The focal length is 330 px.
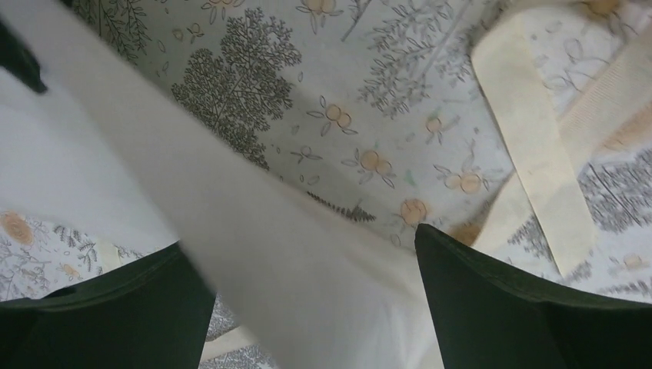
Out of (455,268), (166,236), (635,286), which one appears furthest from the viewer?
(166,236)

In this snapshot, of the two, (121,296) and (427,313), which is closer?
(121,296)

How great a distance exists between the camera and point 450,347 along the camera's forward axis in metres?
0.111

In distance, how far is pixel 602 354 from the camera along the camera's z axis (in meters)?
0.054

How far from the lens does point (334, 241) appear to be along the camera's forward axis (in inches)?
9.07

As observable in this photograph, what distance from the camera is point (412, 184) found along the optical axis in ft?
0.673

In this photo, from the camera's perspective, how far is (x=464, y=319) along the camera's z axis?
0.327 feet

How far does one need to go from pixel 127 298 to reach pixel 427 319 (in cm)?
22.1

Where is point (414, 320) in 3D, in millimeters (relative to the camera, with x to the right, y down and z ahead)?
(64, 99, 245)

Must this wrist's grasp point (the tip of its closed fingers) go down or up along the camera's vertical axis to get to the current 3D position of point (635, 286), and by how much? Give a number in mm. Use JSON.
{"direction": "down", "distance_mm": 40}

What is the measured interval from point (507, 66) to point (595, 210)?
9.6 centimetres

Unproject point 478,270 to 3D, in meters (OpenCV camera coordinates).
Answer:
(0.042, 0.023, 0.092)

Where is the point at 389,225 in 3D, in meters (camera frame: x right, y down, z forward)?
(0.041, 0.025, 0.221)

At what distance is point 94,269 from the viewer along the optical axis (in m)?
0.335

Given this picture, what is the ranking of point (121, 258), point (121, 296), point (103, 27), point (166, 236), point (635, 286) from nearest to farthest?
point (121, 296) → point (635, 286) → point (103, 27) → point (166, 236) → point (121, 258)

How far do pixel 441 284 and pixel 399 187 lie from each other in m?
0.097

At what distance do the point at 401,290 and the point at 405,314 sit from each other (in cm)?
2.0

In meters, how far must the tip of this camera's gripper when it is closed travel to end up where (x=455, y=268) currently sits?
0.062

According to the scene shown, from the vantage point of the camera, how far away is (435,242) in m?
0.125

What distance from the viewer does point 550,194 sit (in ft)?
0.607

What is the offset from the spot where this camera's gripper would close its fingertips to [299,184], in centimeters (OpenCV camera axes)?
(-1.7, -2.1, 7.8)

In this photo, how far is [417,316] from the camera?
244 mm

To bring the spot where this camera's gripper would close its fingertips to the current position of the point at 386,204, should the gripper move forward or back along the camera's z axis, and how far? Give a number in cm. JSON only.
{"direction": "forward", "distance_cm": 6.6}

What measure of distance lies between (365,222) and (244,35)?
140mm

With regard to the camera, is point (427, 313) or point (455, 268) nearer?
point (455, 268)

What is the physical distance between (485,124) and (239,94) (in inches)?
5.81
